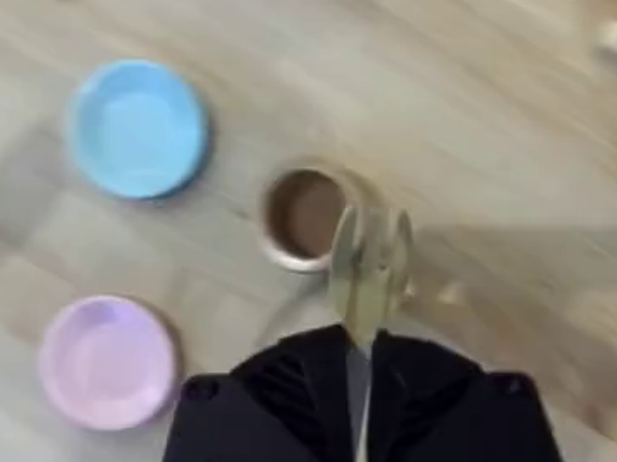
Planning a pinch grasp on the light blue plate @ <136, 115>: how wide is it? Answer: Something like 3.2 inches.
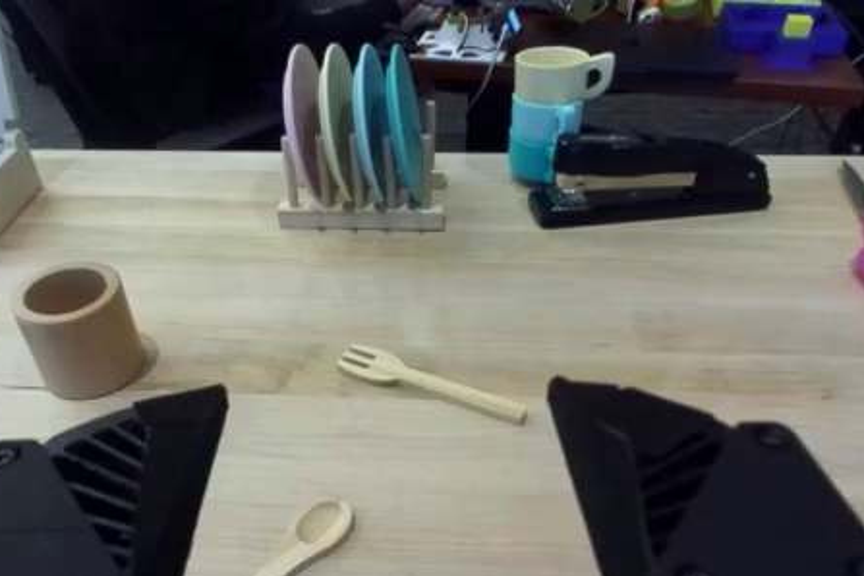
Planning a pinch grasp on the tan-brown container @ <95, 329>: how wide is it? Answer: Something like 2.2 inches.
